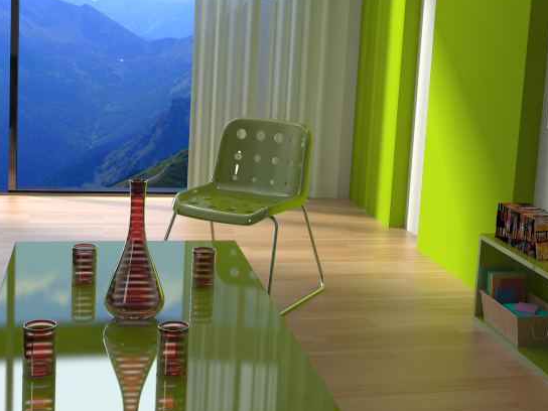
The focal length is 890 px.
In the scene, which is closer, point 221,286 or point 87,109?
point 221,286

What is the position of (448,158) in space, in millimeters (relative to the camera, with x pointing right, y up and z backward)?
(898, 240, -4535)

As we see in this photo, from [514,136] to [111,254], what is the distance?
177cm

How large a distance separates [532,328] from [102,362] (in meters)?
1.81

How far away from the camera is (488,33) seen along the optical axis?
4.07m

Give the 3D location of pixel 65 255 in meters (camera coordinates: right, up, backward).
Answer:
(-0.73, -0.17, -3.25)

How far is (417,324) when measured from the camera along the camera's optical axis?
3.72 meters

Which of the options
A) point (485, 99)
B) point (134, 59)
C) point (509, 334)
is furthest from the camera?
point (134, 59)

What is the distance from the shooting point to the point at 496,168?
3.99 m

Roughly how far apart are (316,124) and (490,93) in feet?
6.90

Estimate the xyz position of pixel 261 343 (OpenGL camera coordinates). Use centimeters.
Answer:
(-3, -37, -247)

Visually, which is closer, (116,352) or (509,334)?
(116,352)

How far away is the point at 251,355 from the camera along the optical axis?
2.38 meters

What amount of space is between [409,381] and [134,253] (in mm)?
1140

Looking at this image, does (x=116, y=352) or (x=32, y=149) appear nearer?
(x=116, y=352)

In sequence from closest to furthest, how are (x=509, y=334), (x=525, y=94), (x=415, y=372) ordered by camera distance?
(x=415, y=372) → (x=509, y=334) → (x=525, y=94)

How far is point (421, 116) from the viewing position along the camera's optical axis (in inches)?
205

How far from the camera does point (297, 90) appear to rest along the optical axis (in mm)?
5983

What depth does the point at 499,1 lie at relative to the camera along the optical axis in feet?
13.0

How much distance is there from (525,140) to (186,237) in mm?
2032

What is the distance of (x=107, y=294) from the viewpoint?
258cm

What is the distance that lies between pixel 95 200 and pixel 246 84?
1216 millimetres

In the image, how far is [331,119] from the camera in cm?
605
